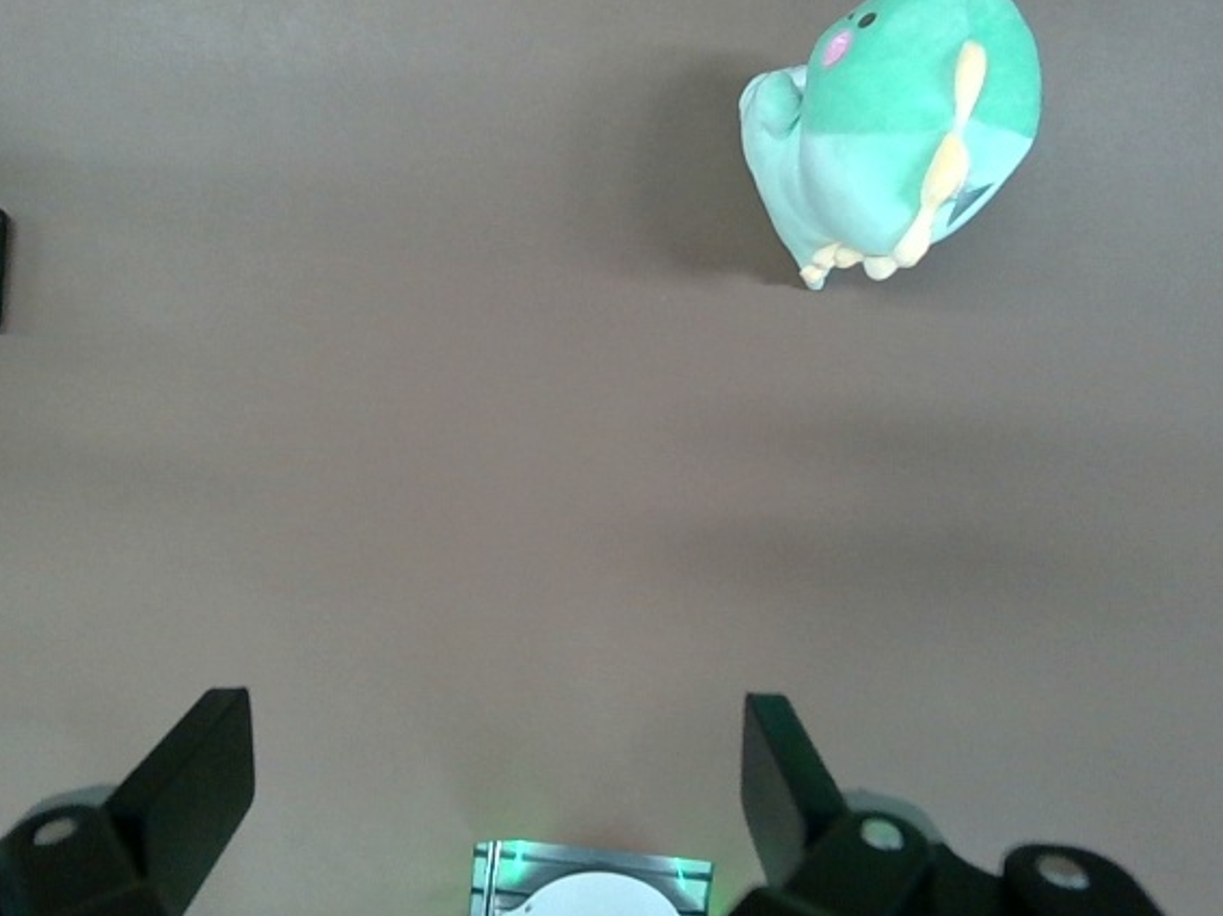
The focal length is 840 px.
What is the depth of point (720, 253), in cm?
54.9
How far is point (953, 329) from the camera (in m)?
0.56
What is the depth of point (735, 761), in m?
0.64
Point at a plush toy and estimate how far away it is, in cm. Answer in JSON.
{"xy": [880, 145], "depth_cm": 37.1}
